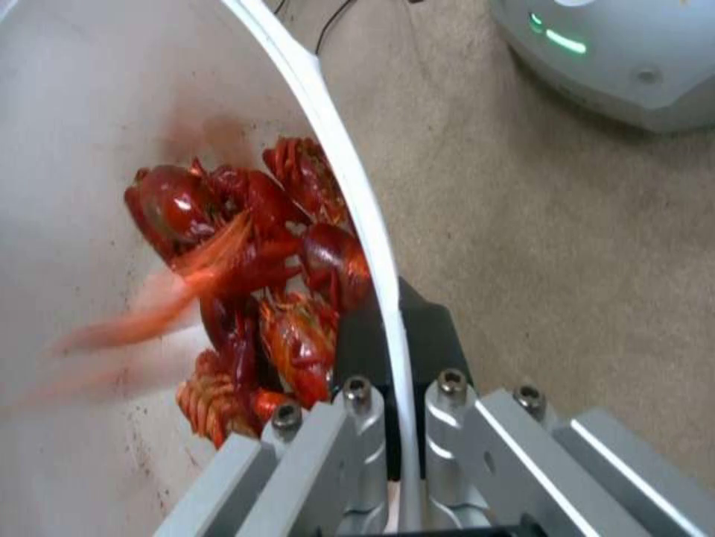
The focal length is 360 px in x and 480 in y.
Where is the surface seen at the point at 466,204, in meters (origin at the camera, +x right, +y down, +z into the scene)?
(0.231, -0.109, 0.771)

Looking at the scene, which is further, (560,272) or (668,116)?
(560,272)

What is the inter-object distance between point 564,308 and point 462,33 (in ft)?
1.623

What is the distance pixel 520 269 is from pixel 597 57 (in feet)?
0.998

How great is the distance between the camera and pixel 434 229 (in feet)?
2.643

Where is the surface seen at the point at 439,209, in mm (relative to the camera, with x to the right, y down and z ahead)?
(181, -105, 804)

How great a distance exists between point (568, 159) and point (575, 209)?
0.072 m

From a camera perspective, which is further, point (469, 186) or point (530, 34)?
point (469, 186)

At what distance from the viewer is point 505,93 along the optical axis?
748 mm

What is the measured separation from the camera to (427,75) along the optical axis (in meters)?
0.849

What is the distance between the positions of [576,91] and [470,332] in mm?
370

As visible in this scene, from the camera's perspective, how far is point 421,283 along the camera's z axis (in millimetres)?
809

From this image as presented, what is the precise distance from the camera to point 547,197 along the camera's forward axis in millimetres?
687

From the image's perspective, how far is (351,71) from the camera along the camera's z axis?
968 mm

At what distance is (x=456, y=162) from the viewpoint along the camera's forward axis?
2.600 ft

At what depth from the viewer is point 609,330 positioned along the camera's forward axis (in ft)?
2.009

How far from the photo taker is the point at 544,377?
66.1 cm

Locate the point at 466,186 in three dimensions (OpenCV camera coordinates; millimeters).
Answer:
(232, -139, 775)

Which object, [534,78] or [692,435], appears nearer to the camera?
[692,435]

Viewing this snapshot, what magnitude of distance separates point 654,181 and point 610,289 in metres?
0.148

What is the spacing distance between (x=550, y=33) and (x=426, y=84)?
362mm
